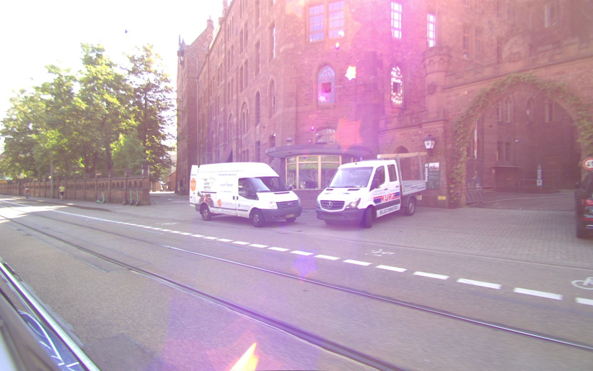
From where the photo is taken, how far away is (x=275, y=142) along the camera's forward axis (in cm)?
1996

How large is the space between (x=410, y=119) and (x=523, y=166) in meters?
14.6

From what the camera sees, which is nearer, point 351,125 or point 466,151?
point 466,151

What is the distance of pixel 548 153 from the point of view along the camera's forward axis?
24.3 metres

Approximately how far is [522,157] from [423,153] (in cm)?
1590

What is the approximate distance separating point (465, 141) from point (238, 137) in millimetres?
20566

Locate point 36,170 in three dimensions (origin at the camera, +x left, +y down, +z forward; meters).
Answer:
(48.06, -2.54, 57.93)

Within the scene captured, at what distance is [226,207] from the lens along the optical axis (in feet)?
42.3

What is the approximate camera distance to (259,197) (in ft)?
37.6

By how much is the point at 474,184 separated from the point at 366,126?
20.9 ft

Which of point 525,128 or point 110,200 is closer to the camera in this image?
point 525,128

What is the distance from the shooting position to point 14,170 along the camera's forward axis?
69186 millimetres

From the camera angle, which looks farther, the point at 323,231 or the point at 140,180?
the point at 140,180

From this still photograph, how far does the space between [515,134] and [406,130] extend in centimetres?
1377

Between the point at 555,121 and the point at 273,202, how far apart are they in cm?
2539

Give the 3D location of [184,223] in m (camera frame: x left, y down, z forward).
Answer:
(4.76, 1.69, 13.71)

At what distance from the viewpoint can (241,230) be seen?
11.3 meters

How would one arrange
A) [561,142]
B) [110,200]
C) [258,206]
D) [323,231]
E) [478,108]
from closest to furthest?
[323,231]
[258,206]
[478,108]
[561,142]
[110,200]

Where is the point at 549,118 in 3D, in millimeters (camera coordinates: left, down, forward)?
(-20846, -5182, 24955)

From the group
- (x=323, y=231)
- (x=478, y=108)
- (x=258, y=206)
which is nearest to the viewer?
(x=323, y=231)

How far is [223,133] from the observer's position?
112 ft

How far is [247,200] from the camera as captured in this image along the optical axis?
39.3ft

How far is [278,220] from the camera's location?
11.3m
